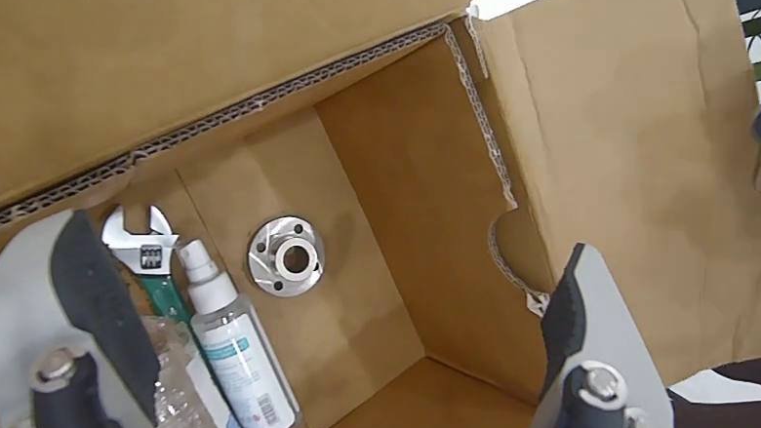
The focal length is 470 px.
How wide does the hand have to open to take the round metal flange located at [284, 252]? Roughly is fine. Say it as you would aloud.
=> Five centimetres.
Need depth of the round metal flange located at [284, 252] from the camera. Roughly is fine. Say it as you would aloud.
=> Thirty-one centimetres.
